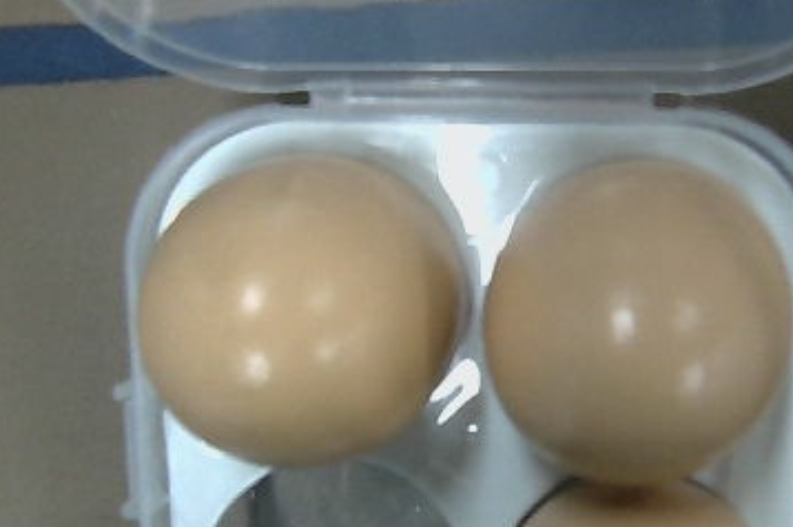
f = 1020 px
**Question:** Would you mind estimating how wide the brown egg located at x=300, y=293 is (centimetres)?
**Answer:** About 4 cm

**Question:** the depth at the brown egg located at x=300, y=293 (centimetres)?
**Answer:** About 12 cm

